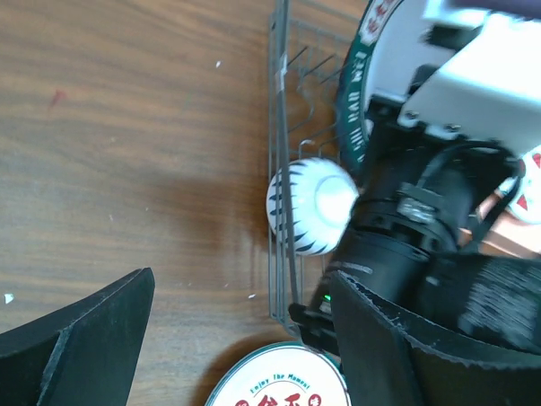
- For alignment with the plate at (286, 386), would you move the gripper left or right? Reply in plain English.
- It's right for the plate at (286, 386).
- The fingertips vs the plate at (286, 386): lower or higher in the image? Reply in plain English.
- The fingertips are higher in the image.
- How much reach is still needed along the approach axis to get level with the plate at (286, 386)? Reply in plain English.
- 42 mm from the fingertips.
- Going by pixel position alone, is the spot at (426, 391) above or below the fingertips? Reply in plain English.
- In the frame, the spot at (426, 391) is below the fingertips.
